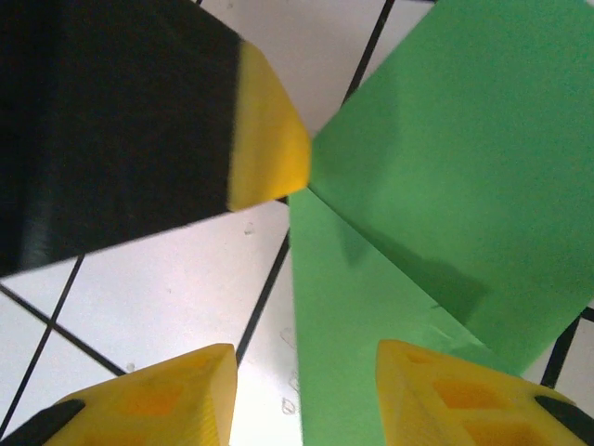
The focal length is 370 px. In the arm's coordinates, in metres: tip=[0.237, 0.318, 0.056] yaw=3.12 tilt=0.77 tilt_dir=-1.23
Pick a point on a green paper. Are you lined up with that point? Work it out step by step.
Green paper: pixel (351, 306)
Spot straight below the gripper: (344, 348)
Error right in the picture: about 0.004 m
Error up in the picture: about 0.015 m
Picture right, in the arm's axes = (cos(yaw), sin(yaw)) = (cos(3.12), sin(3.12)) = (-1.000, 0.022)
Picture up, in the arm's axes = (-sin(yaw), cos(yaw)) = (-0.022, -1.000)
Move = error right * picture right + error up * picture up = 0.004 * (-1.000, 0.022) + 0.015 * (-0.022, -1.000) = (-0.004, -0.015) m
Goal = tip + move = (0.237, 0.318) + (-0.004, -0.015) = (0.233, 0.303) m
Length of the move = sqrt((-0.004)^2 + (-0.015)^2) = 0.016 m
Lined up (within 0.02 m)? 0.016 < 0.02, so yes
